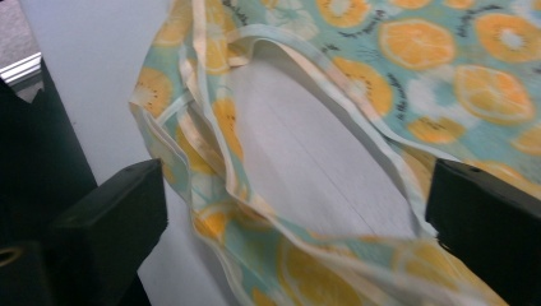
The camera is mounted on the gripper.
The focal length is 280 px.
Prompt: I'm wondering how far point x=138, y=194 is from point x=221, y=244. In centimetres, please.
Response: Approximately 7.4 cm

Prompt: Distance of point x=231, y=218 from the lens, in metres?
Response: Approximately 0.143 m

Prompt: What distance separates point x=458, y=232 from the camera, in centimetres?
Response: Approximately 8.1 cm

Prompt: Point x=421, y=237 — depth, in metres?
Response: Approximately 0.136 m

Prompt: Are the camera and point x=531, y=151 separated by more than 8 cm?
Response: Yes

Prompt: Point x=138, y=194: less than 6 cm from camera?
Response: No

